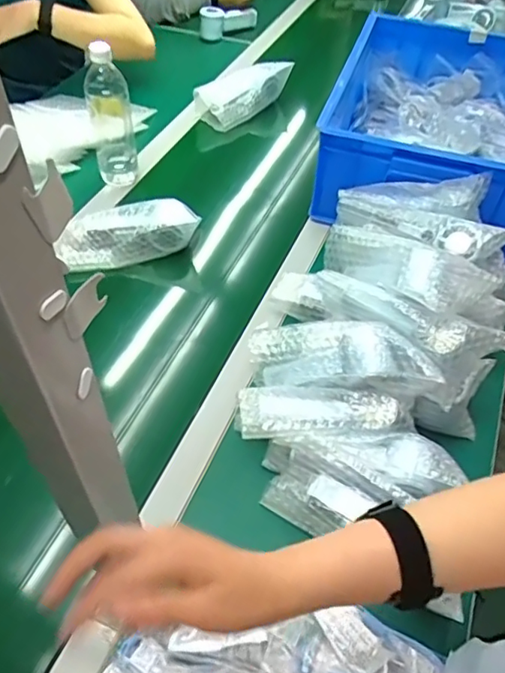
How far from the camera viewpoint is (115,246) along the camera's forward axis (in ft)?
2.73

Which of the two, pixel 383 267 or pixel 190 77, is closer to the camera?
pixel 383 267

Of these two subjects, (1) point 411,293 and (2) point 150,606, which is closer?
(2) point 150,606

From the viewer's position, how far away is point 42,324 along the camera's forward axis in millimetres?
255

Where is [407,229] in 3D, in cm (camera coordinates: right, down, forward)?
(20.0, -13.8, 71.7)

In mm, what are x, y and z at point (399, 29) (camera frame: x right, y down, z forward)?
(272, -568, 1027)

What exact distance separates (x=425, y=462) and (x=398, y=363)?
10.4 centimetres

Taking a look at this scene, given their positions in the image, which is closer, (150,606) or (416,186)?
(150,606)

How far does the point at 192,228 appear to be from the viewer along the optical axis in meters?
0.81

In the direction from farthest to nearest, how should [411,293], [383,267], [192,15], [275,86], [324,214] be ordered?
[192,15]
[275,86]
[324,214]
[383,267]
[411,293]

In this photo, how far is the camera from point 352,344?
60.3cm

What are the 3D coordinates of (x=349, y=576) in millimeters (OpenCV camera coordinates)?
(59, 148, 341)

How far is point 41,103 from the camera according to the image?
1.06 metres

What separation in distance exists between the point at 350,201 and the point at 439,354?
0.26 meters

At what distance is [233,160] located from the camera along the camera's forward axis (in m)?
1.16

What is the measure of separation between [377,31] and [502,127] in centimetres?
29.6

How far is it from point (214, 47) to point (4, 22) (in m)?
0.49

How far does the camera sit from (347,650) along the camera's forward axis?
0.48 meters

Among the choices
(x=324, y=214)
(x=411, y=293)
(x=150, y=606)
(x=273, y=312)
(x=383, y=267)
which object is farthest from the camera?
(x=324, y=214)

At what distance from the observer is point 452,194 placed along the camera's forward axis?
73.9 cm

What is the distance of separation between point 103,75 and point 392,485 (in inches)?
27.79

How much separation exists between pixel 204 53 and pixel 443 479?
48.35 inches

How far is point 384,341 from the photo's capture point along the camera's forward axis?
59.2 centimetres
